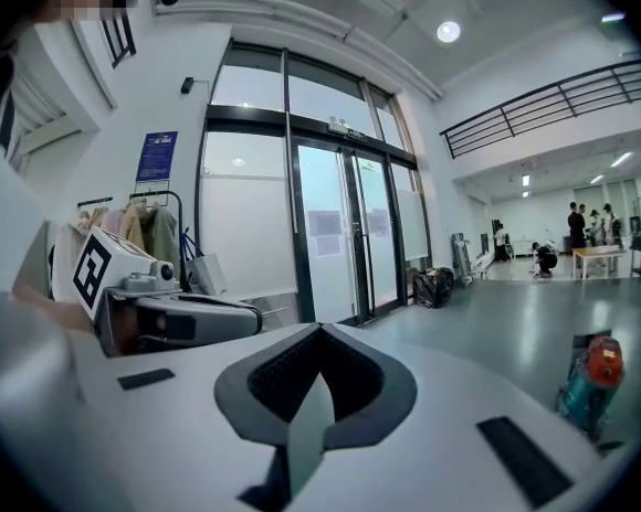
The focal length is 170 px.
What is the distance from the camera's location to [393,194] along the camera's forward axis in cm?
238.7

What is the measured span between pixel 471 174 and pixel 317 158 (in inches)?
138.72

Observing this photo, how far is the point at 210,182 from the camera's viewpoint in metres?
1.37

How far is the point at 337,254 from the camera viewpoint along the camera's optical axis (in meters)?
1.98

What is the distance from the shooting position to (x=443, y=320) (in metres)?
1.78

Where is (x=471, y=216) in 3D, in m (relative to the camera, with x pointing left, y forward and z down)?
(-4.258, 3.690, -1.054)

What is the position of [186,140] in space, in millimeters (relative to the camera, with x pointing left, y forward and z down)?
(1163, 1021, -975)

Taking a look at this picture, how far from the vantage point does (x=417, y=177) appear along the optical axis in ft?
9.28

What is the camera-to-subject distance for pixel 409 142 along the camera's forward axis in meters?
2.78

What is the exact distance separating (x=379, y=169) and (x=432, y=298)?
2141 millimetres

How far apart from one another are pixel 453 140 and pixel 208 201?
16.572 feet

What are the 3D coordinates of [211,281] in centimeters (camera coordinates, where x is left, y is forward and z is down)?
(64.1, 89.1, 15.9)

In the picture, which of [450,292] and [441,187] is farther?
[441,187]

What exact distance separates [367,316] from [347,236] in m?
1.10

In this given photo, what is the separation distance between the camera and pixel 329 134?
73.29 inches

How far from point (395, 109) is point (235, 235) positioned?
4.17 m

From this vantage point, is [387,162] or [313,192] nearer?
[313,192]

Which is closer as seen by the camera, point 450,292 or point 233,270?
point 233,270

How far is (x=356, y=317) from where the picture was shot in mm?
2088

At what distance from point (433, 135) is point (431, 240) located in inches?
99.12

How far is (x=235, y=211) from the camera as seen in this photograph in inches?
58.89

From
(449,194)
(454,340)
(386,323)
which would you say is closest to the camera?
(454,340)

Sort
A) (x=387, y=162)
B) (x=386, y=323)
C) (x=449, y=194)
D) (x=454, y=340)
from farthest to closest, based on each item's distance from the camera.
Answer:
(x=449, y=194) → (x=387, y=162) → (x=386, y=323) → (x=454, y=340)
